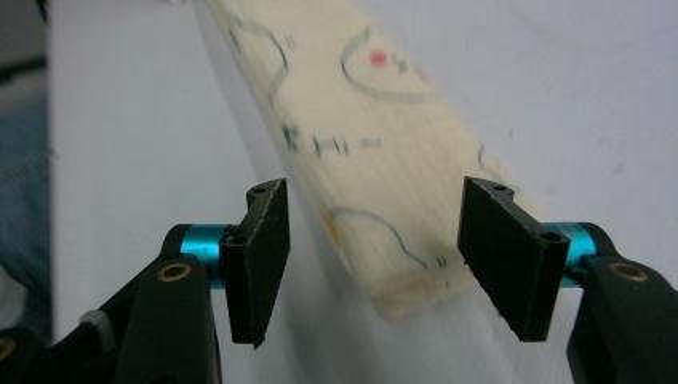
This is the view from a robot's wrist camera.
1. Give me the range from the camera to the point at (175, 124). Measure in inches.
Approximately 6.8 inches
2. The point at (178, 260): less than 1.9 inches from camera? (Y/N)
N
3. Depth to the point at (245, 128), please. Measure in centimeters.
Approximately 16.7 centimeters
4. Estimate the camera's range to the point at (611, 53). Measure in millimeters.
Approximately 181 millimeters
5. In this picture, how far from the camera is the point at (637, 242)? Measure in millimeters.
Approximately 126 millimeters
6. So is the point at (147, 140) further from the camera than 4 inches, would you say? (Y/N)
Y
